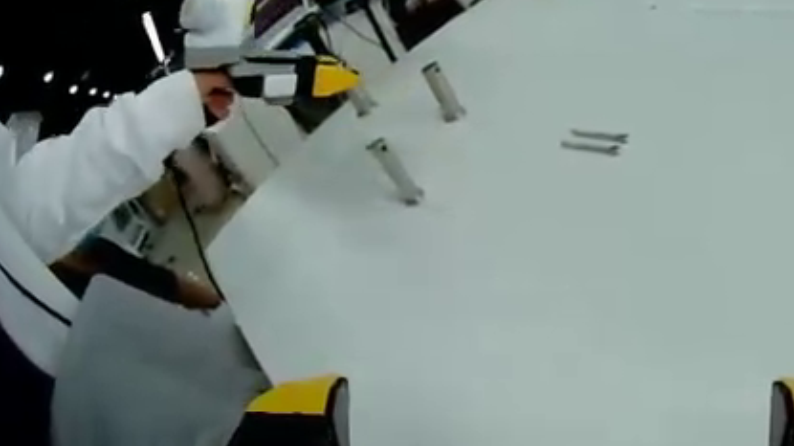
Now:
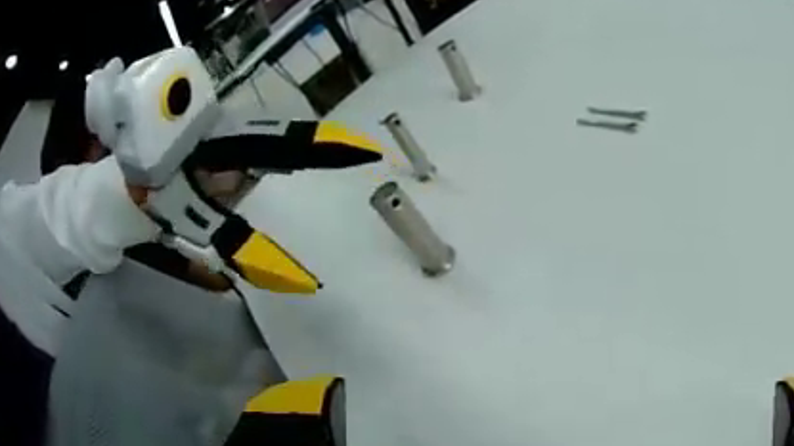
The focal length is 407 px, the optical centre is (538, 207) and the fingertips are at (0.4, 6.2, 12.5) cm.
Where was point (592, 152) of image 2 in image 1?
[576, 174]
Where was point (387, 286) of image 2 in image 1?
[376, 304]
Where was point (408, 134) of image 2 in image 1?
[394, 159]
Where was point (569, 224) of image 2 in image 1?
[554, 247]
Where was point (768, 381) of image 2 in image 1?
[760, 387]
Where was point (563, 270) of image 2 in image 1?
[549, 291]
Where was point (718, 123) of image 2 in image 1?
[700, 142]
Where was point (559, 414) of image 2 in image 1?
[548, 426]
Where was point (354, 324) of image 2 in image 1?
[345, 341]
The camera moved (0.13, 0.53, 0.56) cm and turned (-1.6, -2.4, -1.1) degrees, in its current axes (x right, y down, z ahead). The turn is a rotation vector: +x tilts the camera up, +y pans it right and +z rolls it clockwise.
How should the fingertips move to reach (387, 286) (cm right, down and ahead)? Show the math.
Same point in image 1: (376, 304)
Lens distortion: small
Without the rotation = (376, 304) rotated by (1.6, 2.4, 1.1) degrees = (395, 288)
Parallax in x = 395 − 387 = 8 px, too small to triangulate
Depth ≈ 25.6 cm
Right of the camera ≈ -10.1 cm
Down from the camera ≈ 5.3 cm
From the fingertips = (right, down, depth) − fingertips = (-10.1, 5.3, 25.6) − (0.4, 6.2, 12.5) = (-10.5, -0.9, 13.1) cm
Is that point where the fingertips would close? no
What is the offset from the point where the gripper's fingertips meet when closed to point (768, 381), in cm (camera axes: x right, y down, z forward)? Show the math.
Same point in image 1: (760, 387)
Lens distortion: too large to triangulate
Depth ≈ 13.5 cm
Right of the camera ≈ 9.3 cm
Down from the camera ≈ 7.1 cm
From the fingertips = (right, down, depth) − fingertips = (9.3, 7.1, 13.5) − (0.4, 6.2, 12.5) = (8.9, 0.9, 1.0) cm
Is that point where the fingertips would close? no
